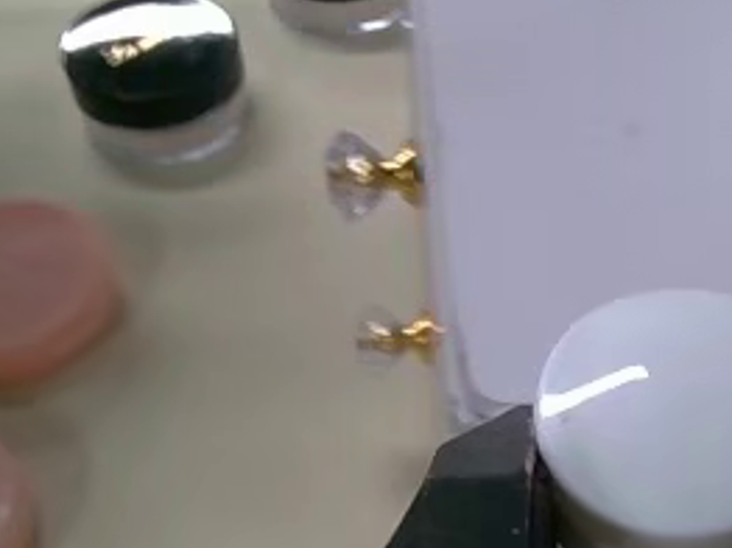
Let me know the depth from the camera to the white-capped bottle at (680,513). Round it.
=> The estimated depth of the white-capped bottle at (680,513) from the camera is 8 cm.
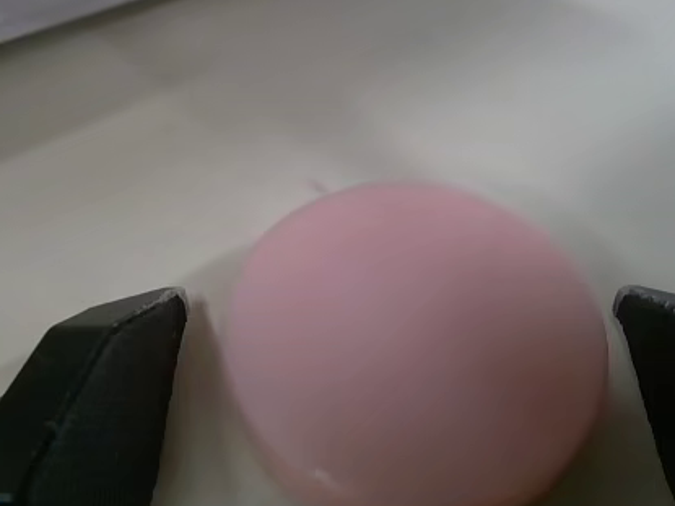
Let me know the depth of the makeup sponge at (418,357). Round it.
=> The estimated depth of the makeup sponge at (418,357) from the camera is 8 cm.
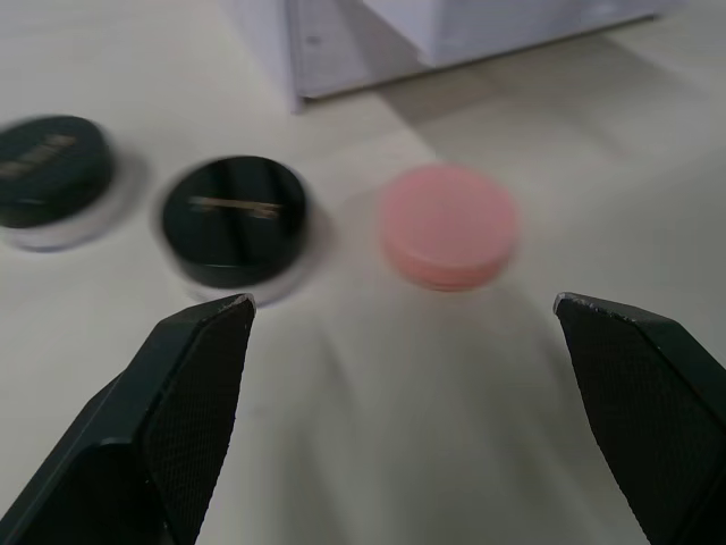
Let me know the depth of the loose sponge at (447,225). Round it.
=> The estimated depth of the loose sponge at (447,225) from the camera is 16 cm.
